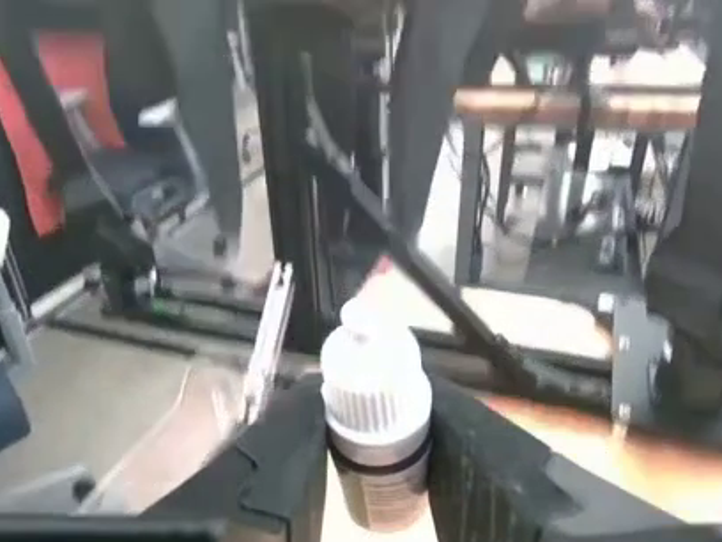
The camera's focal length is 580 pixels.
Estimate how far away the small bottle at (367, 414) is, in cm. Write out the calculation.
Actual size ≈ 1.6 cm
Edge pixels: (325, 417), (430, 411)
Size in the image = √((430 - 325)² + (417 - 411)²) = 105 px
Distance from the camera = focal length · actual size / size in the image = 580 · 1.6 / 105 = 8.8 cm
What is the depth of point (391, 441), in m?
0.09
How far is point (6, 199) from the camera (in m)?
2.23
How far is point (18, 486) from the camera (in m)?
1.59
